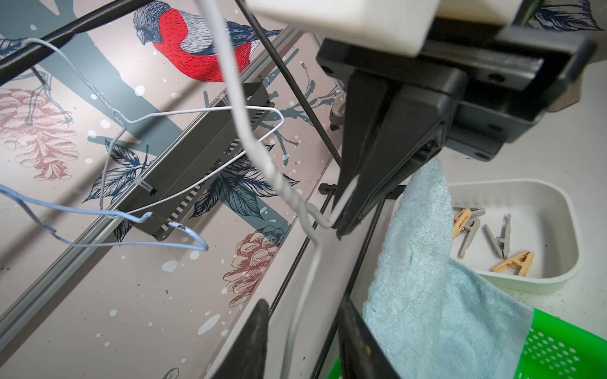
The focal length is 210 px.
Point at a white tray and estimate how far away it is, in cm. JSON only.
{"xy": [544, 233], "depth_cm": 33.7}
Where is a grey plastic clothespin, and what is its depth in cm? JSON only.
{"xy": [496, 241], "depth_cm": 36.4}
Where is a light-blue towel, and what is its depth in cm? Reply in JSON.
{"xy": [450, 327], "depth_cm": 27.4}
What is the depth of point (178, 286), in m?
0.57
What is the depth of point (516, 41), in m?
0.07
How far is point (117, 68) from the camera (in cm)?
48.3
